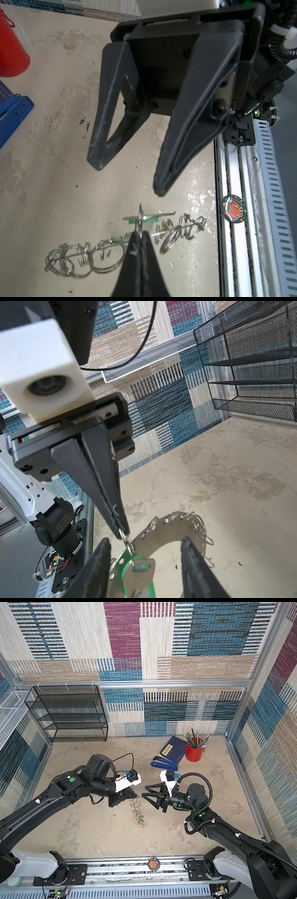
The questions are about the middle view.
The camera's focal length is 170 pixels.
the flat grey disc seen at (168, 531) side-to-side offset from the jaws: Right: 20 mm.
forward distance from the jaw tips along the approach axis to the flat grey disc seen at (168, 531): 35 mm.
